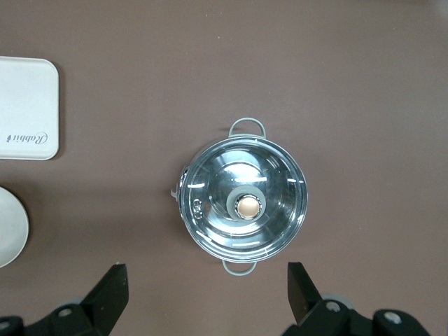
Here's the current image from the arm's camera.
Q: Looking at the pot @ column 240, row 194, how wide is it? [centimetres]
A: 24.2
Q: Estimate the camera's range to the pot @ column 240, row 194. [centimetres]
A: 46.8
